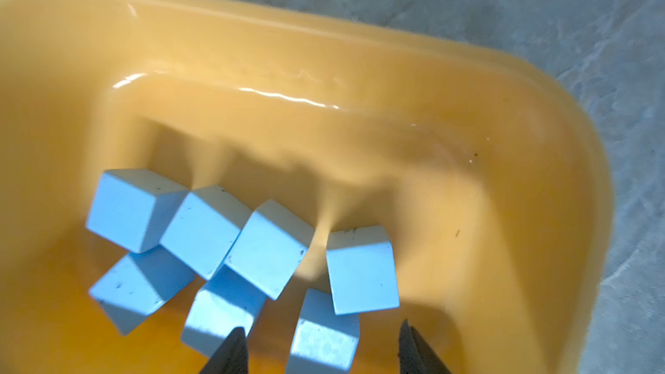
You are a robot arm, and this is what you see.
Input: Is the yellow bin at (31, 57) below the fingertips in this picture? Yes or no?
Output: no
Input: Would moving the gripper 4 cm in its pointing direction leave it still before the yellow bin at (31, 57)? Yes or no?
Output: yes
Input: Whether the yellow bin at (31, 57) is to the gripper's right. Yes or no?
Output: no
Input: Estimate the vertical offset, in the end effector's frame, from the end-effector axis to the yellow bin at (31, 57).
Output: up 7.5 cm
